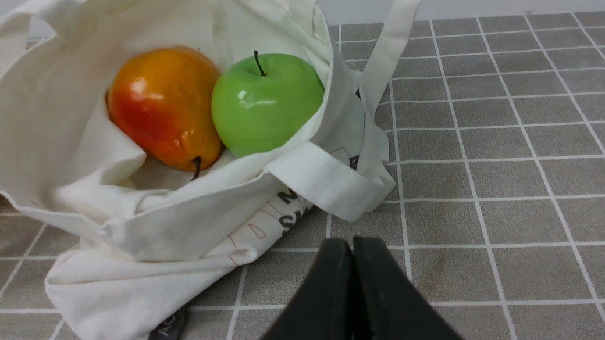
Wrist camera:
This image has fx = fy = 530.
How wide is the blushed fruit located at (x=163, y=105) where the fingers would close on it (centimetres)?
9
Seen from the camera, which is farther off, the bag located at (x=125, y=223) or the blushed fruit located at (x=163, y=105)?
blushed fruit
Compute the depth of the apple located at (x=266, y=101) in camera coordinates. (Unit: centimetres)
32
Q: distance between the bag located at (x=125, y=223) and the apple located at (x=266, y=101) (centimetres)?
11
